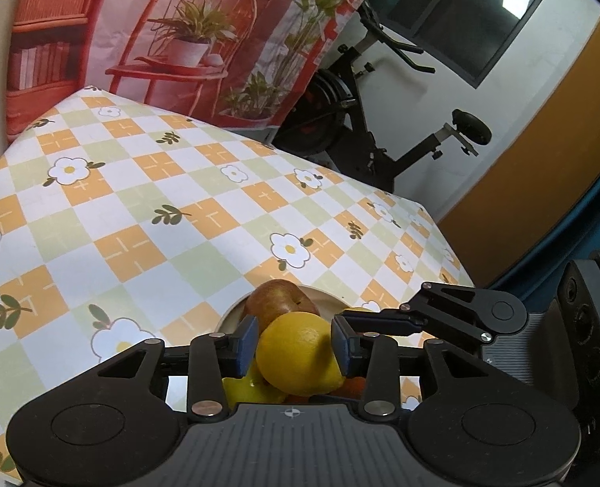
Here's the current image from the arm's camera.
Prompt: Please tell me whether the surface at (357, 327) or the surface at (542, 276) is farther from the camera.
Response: In terms of distance to the camera, between the surface at (357, 327) and the surface at (542, 276) the larger belongs to the surface at (542, 276).

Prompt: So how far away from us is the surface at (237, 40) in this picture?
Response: The depth of the surface at (237, 40) is 77.4 cm.

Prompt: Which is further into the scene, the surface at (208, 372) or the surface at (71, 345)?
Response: Of the surface at (208, 372) and the surface at (71, 345), the one with the larger depth is the surface at (71, 345).

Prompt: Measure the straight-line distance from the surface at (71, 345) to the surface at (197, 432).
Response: Taking depth into account, the surface at (71, 345) and the surface at (197, 432) are 18.9 cm apart.

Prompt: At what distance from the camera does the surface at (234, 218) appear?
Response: From where the picture was taken, the surface at (234, 218) is about 34.8 cm away.

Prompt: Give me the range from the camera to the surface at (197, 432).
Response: The surface at (197, 432) sits 4.9 cm from the camera.

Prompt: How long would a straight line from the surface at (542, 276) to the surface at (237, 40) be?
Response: The segment joining the surface at (542, 276) and the surface at (237, 40) has a length of 125.9 cm.

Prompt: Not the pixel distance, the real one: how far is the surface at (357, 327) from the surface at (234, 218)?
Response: Going straight from the surface at (357, 327) to the surface at (234, 218) covers 21.5 cm.

